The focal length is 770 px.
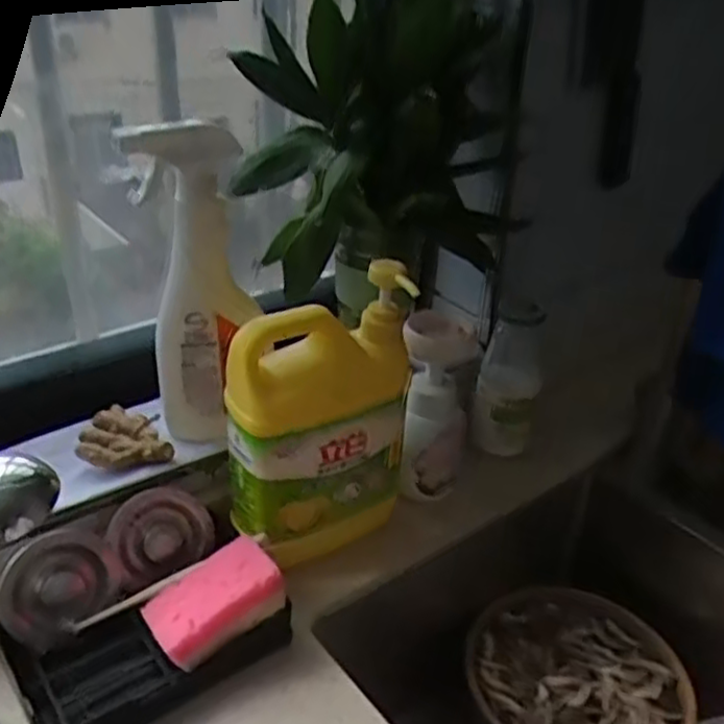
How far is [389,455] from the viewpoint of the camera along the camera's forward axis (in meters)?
0.632

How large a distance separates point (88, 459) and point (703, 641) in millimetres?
640

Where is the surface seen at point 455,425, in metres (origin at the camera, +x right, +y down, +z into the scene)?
(0.088, 0.059, 0.718)

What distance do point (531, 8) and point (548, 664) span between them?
0.603 metres

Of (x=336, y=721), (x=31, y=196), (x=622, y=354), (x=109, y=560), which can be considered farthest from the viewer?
(x=622, y=354)

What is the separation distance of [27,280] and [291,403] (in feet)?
1.183

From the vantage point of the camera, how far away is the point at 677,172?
730mm

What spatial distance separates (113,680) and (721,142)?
2.150 ft

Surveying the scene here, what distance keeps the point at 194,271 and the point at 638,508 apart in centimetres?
49.4

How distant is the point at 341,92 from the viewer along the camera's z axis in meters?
0.590

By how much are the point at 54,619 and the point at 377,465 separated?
266 millimetres

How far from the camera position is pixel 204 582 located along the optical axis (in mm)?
556

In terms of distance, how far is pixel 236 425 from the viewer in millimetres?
573

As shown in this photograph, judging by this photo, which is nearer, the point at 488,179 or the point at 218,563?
the point at 218,563

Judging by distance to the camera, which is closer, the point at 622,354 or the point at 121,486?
the point at 121,486

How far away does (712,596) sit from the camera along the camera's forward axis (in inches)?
30.92

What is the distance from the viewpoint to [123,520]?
586mm

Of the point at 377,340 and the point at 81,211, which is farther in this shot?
the point at 81,211

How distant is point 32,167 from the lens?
715 millimetres

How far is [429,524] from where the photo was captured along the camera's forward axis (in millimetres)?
694

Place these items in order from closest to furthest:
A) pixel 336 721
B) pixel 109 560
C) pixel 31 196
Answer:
pixel 336 721 → pixel 109 560 → pixel 31 196

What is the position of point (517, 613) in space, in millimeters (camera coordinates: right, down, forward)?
(162, 261, 794)

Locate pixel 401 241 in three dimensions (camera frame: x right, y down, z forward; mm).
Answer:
(35, -109, 690)
